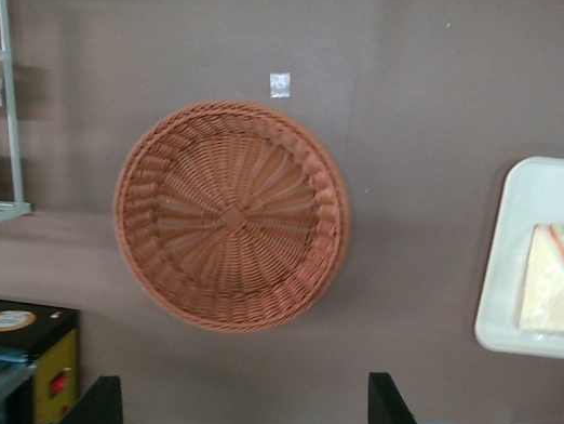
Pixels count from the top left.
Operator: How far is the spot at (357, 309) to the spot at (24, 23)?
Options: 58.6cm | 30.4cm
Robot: 58.6cm
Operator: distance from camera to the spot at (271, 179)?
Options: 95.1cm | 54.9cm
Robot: 54.9cm
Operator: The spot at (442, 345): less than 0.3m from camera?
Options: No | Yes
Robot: No
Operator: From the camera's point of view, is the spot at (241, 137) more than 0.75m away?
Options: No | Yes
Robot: No
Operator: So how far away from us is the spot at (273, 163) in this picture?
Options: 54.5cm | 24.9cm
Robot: 54.5cm
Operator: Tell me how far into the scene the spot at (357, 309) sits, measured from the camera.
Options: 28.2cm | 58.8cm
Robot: 58.8cm
